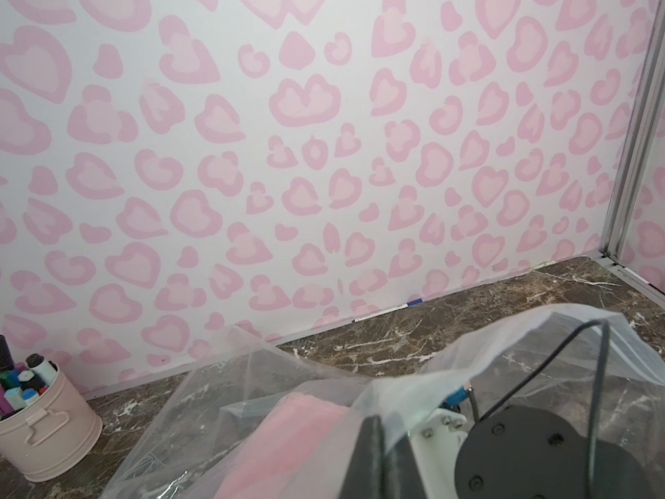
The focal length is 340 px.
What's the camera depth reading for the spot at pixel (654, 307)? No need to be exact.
52 cm
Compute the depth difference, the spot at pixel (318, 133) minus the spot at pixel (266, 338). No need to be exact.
-15 cm
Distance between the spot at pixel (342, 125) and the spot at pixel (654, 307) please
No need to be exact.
61 cm
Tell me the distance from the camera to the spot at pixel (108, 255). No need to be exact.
57 cm
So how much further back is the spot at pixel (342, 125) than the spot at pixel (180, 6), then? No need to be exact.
8 cm
